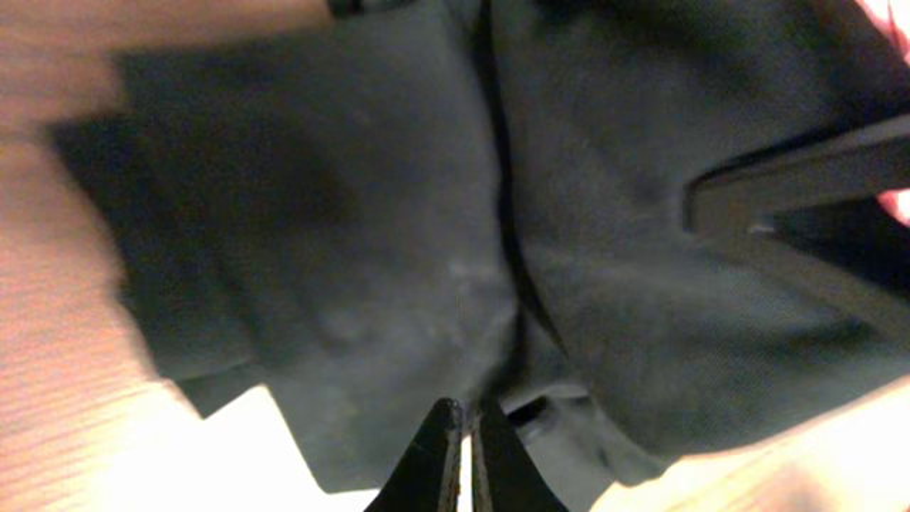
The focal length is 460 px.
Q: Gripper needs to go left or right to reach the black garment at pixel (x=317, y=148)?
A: left
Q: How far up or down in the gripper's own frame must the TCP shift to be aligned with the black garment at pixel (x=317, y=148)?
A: up 3.1 centimeters
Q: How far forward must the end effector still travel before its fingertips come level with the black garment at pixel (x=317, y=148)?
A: 10.8 centimeters
